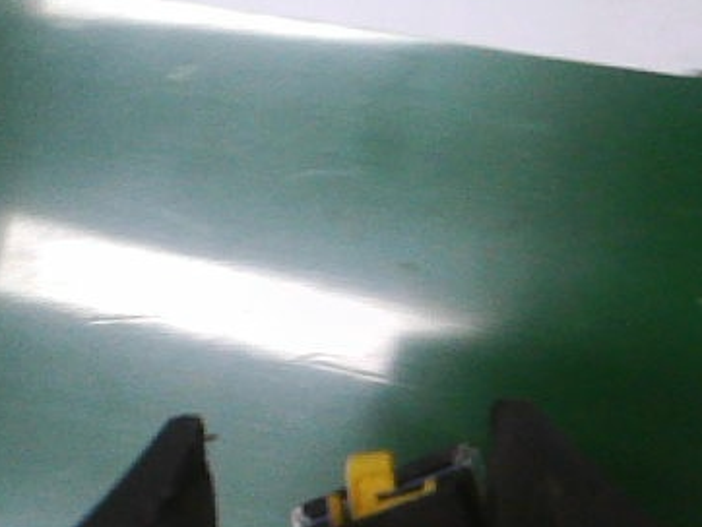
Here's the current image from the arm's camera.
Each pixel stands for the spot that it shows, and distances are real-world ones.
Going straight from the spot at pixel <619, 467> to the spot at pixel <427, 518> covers 116 millimeters.
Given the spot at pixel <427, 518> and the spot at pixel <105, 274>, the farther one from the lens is the spot at pixel <105, 274>.
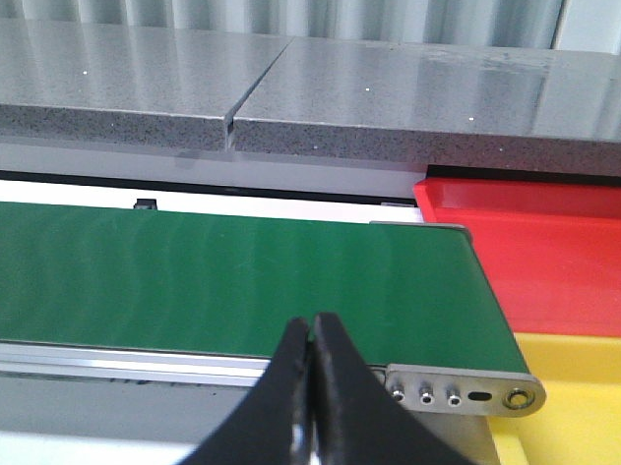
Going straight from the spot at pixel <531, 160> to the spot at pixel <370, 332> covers 336 millimeters.
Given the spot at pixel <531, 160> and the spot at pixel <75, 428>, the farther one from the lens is the spot at pixel <531, 160>.
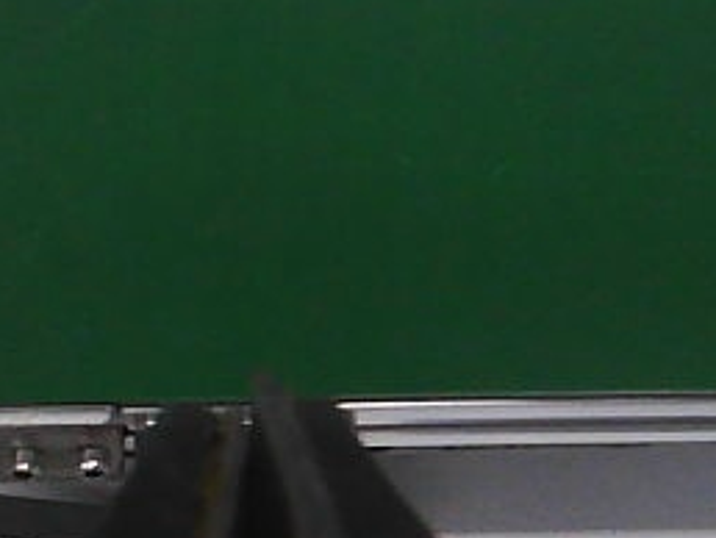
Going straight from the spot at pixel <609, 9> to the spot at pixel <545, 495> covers 132 millimeters.
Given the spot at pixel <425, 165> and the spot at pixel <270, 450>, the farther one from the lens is the spot at pixel <425, 165>.
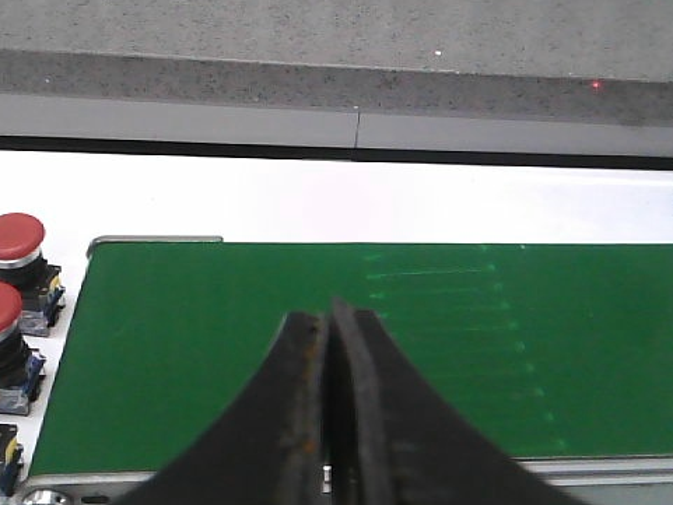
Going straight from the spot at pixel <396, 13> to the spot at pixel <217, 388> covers 425 millimeters.
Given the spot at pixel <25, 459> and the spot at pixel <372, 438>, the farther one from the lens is the spot at pixel <25, 459>.
